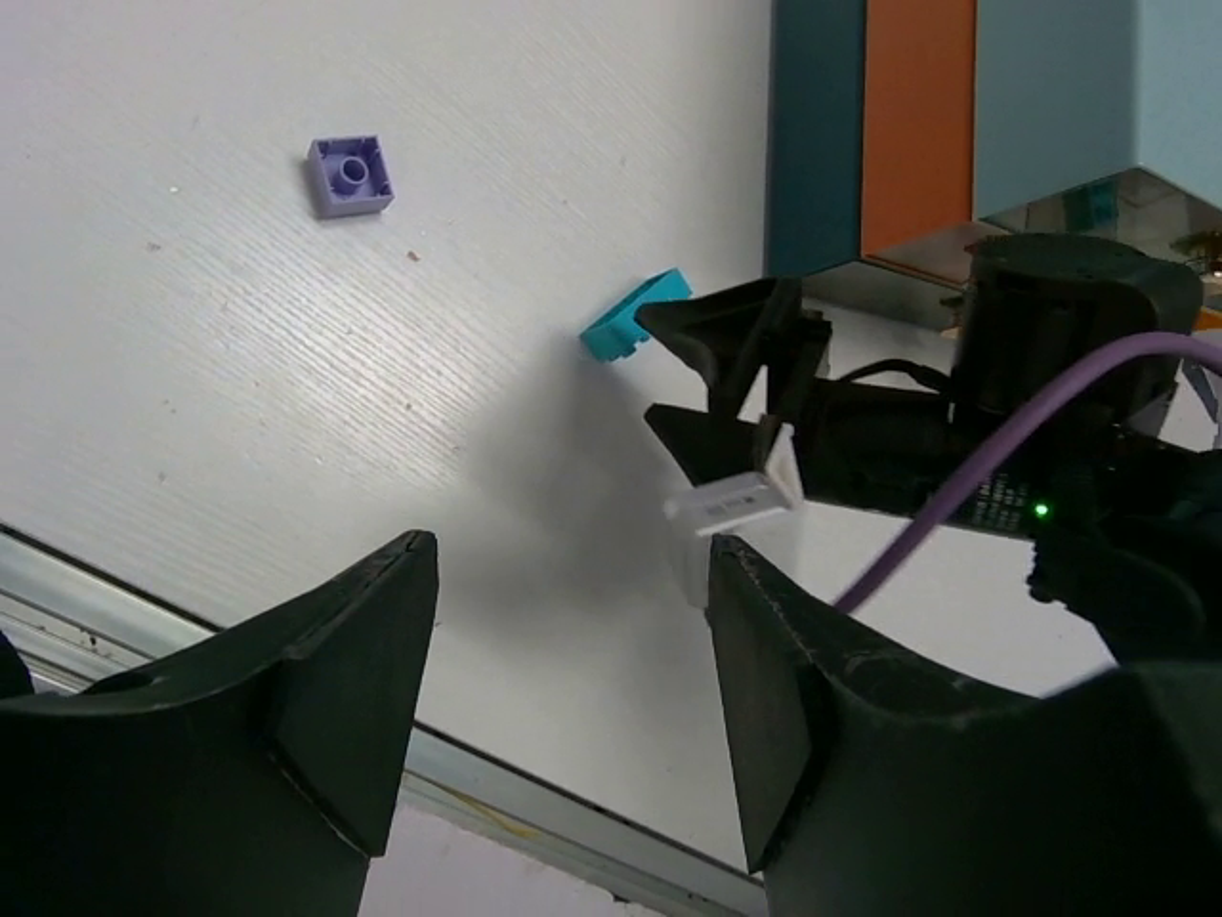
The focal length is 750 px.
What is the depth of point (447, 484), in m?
0.405
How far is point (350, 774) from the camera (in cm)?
9.9
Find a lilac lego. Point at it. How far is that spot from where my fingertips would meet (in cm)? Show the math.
Where the fingertips would meet: pixel (569, 550), depth ≈ 14.9 cm
Lilac lego: pixel (350, 180), depth ≈ 37.6 cm
Ahead = object depth − fingertip depth = 37.6 − 14.9 = 22.7 cm
Right of the fingertips ≈ -11.9 cm
Down from the fingertips ≈ -16.1 cm
Straight-line distance = √(ahead² + right² + down²) = √(22.7² + (-11.9)² + (-16.1)²) = 30.3 cm
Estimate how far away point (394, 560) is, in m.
0.123
